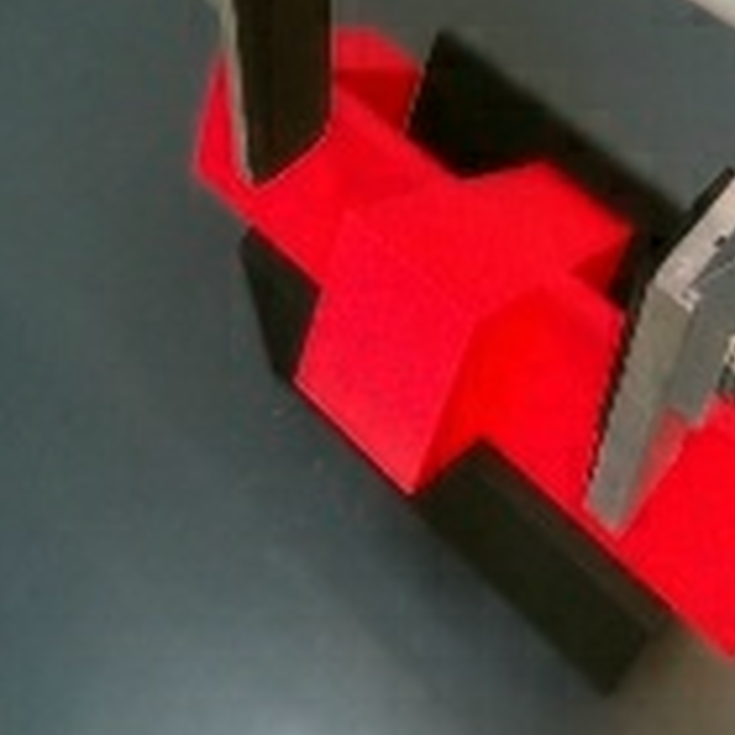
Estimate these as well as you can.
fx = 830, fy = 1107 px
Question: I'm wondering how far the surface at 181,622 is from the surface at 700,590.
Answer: Looks like 13.5 cm.

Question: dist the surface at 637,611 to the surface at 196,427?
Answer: Approximately 13.5 cm.

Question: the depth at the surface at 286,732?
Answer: Maybe 21.2 cm.

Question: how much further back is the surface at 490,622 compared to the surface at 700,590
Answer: It's 5.6 cm farther away.

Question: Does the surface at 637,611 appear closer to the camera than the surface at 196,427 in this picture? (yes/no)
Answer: yes

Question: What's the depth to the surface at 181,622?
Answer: It's 22.5 cm away.

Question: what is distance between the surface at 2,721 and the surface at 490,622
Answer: ~13.3 cm

